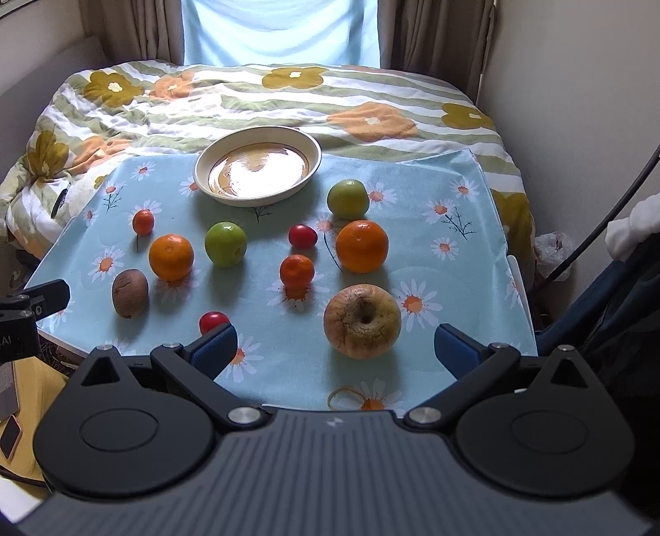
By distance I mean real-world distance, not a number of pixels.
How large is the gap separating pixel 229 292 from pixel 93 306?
0.21 metres

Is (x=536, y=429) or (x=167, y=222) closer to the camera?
(x=536, y=429)

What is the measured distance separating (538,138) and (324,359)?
1083mm

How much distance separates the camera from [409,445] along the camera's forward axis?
0.156 feet

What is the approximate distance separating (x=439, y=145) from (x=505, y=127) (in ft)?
1.75

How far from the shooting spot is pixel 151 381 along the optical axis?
0.251 feet

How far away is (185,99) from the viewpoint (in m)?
1.06

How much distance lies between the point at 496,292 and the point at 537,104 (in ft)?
3.10

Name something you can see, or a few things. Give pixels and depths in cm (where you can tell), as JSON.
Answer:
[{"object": "small red tomato", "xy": [213, 320]}, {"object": "wrinkled yellow apple", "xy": [362, 327], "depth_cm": 26.5}]

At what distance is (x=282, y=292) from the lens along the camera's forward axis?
347 mm

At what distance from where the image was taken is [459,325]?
323 mm

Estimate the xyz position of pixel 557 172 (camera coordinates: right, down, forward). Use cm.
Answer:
(73.6, -26.7, 78.5)

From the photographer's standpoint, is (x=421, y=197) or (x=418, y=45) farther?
(x=418, y=45)

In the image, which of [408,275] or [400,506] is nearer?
[400,506]

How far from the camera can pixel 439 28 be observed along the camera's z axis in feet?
3.75

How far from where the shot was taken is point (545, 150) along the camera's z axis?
83.8 cm

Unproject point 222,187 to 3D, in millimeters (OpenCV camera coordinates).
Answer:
(-170, -101, 445)

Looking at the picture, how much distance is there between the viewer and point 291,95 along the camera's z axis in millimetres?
1045
